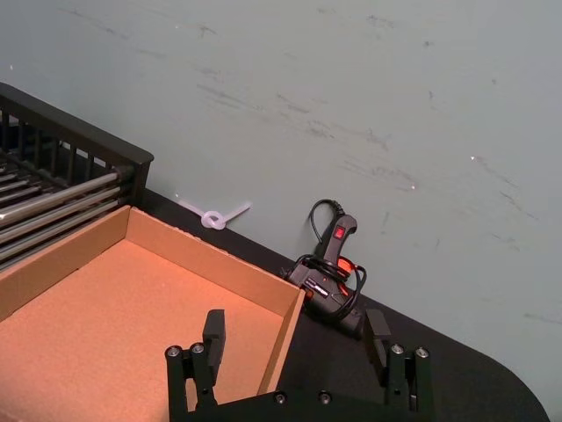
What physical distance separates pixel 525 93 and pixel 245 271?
0.995 ft

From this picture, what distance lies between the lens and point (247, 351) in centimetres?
29.8

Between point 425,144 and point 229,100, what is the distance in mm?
216

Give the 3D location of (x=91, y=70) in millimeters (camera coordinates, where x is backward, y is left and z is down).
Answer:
(-433, 242, -184)

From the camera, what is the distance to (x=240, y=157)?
412 millimetres

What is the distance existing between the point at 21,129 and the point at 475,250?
502 mm

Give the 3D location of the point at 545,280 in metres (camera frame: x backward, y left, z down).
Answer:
(-0.356, -0.273, 0.066)

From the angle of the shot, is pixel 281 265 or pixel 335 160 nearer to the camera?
pixel 335 160

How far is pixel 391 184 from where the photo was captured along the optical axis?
36.8 cm

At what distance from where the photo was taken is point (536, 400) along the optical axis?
37.5 centimetres

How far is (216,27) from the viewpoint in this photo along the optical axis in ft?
1.199

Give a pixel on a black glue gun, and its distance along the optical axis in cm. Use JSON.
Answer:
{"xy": [334, 272], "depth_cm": 35.9}

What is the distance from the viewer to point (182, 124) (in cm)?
42.0

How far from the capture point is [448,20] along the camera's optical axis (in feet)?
0.993

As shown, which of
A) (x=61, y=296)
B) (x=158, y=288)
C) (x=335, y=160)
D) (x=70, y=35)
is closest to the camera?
(x=61, y=296)

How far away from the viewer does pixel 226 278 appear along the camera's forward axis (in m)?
0.351

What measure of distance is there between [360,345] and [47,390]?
26.8 cm

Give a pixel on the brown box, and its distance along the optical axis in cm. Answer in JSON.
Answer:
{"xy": [132, 299], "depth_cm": 30.3}

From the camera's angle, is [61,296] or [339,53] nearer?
[61,296]
